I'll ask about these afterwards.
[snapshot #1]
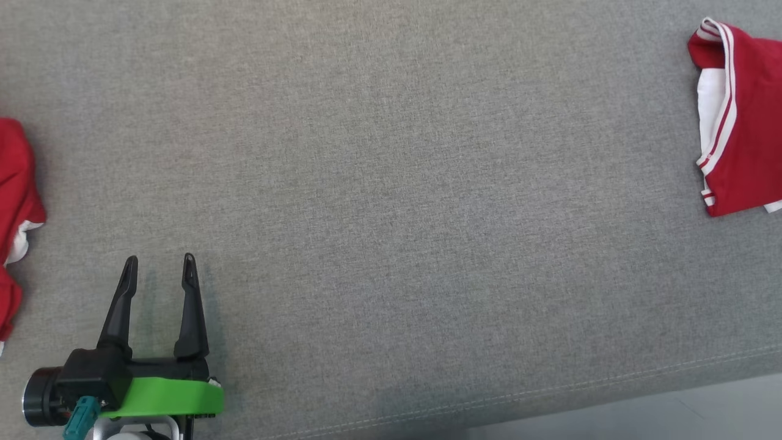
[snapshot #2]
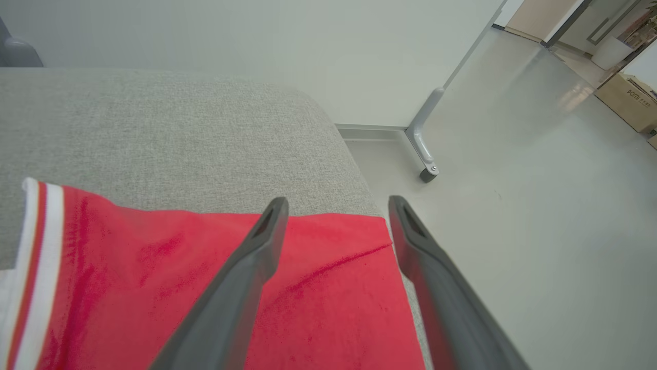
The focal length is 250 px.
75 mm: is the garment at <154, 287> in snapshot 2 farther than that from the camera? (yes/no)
yes

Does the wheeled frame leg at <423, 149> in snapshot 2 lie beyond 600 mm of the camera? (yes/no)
yes

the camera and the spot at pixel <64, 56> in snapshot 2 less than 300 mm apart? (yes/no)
no

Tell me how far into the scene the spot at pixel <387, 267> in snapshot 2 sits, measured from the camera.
197 mm

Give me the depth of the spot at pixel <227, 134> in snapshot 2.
236 mm

